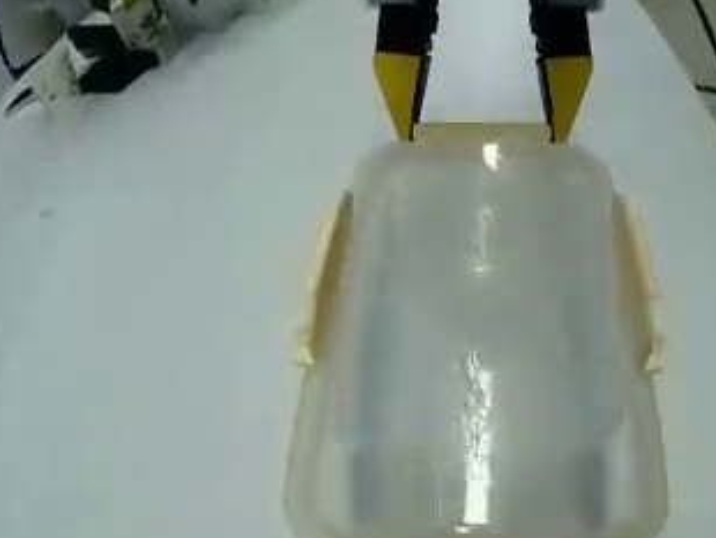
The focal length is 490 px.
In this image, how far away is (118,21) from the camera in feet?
1.94

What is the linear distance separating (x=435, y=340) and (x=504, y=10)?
46.4 centimetres

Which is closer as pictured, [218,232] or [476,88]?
[218,232]

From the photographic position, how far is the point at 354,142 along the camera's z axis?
1.162 ft

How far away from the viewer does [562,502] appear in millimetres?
123

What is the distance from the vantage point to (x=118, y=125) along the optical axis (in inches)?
18.98

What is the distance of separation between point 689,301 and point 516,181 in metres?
0.13

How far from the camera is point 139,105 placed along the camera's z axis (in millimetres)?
500

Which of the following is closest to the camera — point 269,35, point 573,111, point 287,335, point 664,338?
point 573,111

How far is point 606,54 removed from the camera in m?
0.39

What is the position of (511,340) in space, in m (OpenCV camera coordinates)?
(0.050, 0.023, 0.154)

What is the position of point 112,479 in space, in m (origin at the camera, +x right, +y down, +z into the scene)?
(-0.144, 0.106, 0.231)

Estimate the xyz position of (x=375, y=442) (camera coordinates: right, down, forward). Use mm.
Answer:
(4, 54, 148)

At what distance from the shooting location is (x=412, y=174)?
19.8cm

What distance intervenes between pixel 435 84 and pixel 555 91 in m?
0.21

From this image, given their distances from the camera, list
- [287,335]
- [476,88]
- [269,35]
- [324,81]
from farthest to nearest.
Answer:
1. [269,35]
2. [324,81]
3. [476,88]
4. [287,335]

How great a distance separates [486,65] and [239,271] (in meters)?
0.27

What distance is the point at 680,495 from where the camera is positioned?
163 millimetres

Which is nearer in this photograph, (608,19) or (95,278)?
(95,278)

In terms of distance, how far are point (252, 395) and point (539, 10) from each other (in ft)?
0.73

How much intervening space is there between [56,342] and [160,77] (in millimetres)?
364

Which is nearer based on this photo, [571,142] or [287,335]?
[287,335]

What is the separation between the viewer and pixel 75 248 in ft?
1.20
